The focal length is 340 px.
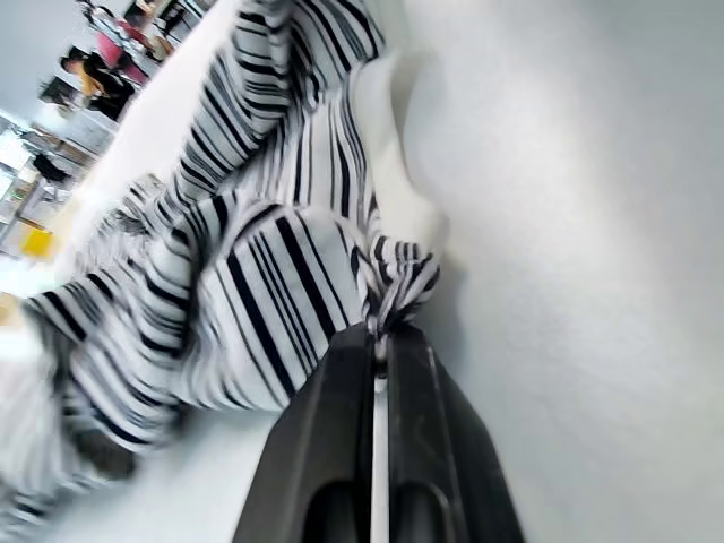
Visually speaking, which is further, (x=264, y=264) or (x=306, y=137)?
(x=306, y=137)

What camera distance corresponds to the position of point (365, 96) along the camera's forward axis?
0.504 feet

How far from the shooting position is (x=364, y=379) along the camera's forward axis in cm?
6.8

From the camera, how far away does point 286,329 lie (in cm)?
11.8

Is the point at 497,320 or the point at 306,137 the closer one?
the point at 497,320

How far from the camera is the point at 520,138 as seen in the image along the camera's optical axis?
11.5 centimetres

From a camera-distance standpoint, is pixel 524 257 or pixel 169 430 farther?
pixel 169 430

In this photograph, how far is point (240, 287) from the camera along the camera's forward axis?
4.81 inches

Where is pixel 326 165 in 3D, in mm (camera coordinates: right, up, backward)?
(-19, 58, -152)

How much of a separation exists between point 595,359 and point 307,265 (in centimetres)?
8.7

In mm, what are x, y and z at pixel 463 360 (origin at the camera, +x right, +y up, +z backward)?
(26, -18, -96)

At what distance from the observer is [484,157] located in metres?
0.120

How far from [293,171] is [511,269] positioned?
116 mm

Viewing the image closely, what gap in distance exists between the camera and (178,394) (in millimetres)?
146

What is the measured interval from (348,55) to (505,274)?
0.145 metres

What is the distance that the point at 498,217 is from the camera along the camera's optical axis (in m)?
0.108

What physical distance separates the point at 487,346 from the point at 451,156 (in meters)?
0.075

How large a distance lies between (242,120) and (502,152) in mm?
154

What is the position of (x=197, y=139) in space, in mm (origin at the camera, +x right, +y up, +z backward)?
(-117, 106, -233)

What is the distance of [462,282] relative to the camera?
4.06 inches

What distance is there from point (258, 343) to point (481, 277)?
78mm
